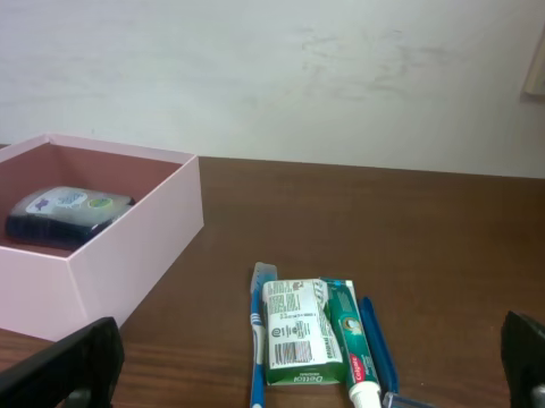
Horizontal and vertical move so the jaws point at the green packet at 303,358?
right: 0.1 inches, down: 5.2 inches
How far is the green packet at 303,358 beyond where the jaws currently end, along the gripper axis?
4.5 inches
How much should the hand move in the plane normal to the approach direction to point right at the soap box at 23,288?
left: 7.7 inches, down: 3.6 inches
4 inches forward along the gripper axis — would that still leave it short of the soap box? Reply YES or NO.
YES
